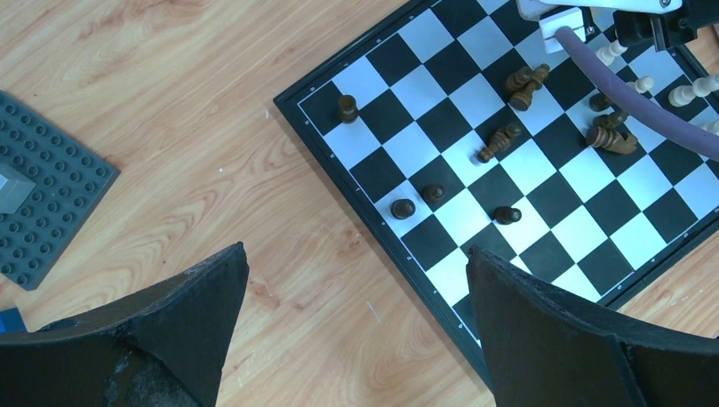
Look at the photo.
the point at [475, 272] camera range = 0.138 m.
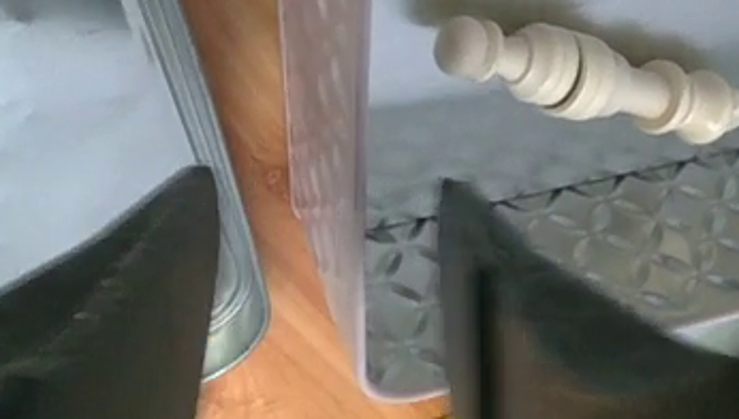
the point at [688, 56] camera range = 0.208 m.
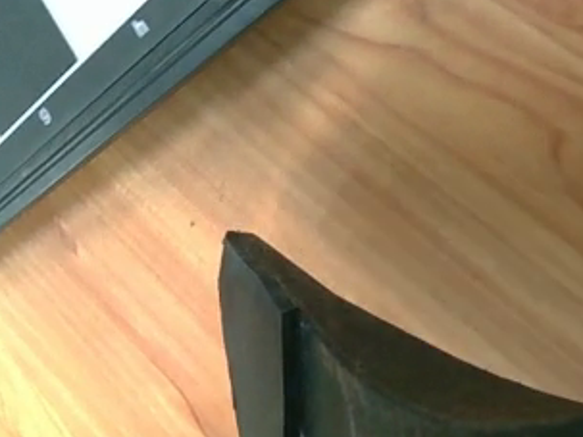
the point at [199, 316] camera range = 0.191 m.
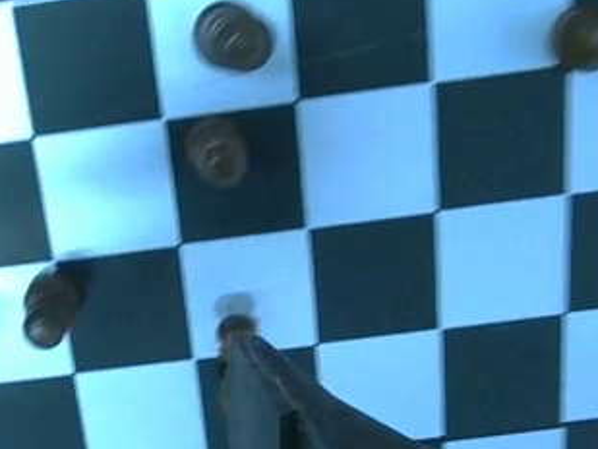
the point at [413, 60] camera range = 0.229 m.
